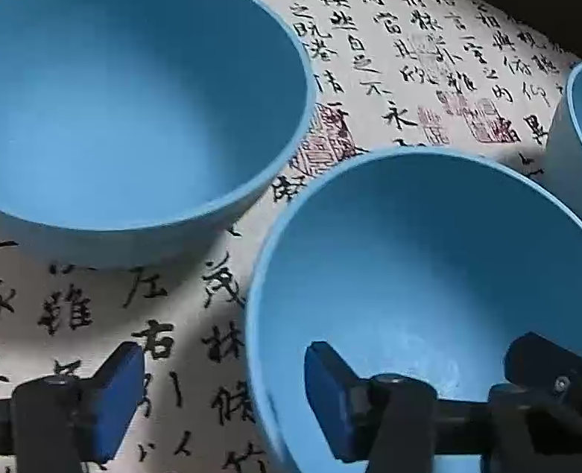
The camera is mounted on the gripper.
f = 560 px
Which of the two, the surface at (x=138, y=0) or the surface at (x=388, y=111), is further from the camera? the surface at (x=388, y=111)
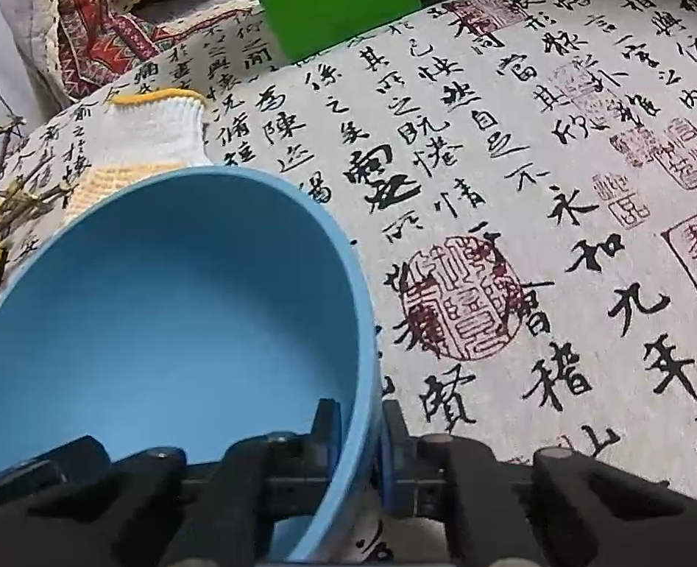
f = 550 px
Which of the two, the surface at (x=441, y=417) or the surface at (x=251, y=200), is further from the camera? the surface at (x=441, y=417)
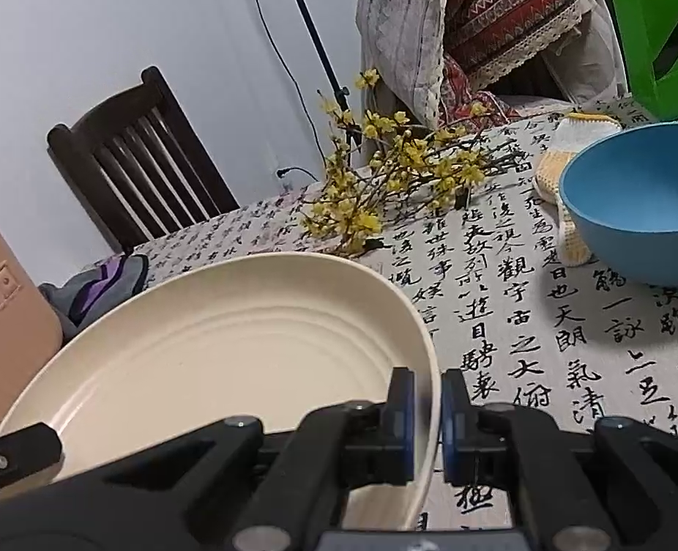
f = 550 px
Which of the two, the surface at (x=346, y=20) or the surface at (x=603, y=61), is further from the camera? the surface at (x=346, y=20)
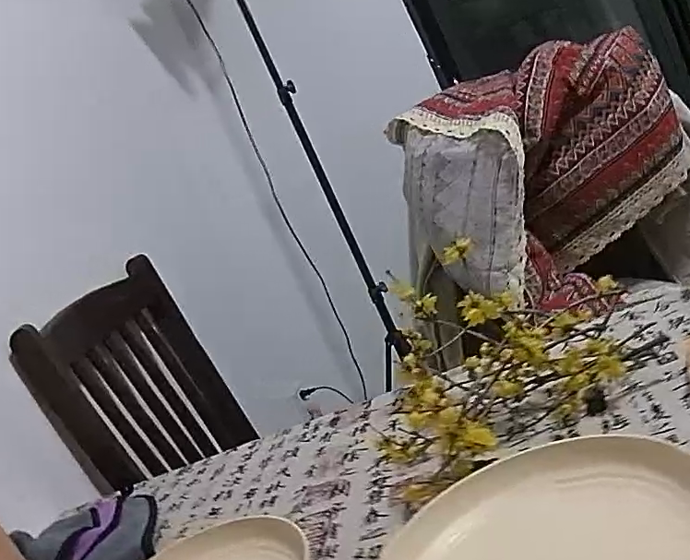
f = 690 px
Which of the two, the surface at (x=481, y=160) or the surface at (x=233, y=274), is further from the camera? the surface at (x=233, y=274)
